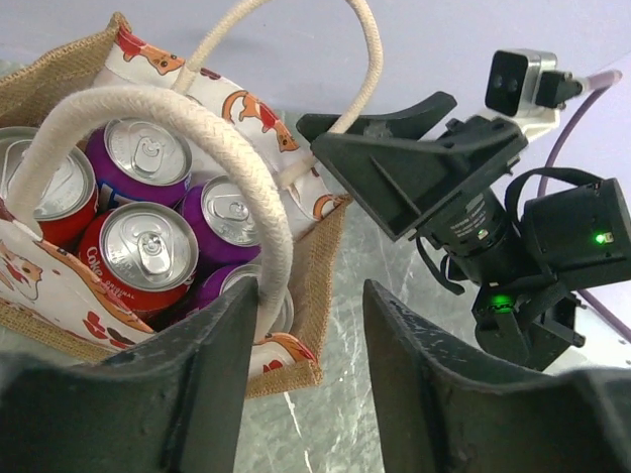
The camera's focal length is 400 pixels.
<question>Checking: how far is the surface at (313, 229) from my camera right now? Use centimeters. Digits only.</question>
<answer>29.0</answer>
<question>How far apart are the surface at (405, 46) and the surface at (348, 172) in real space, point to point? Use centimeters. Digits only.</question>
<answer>31.6</answer>
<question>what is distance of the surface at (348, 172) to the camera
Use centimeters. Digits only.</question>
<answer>25.9</answer>
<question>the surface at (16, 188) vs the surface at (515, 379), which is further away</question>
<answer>surface at (16, 188)</answer>
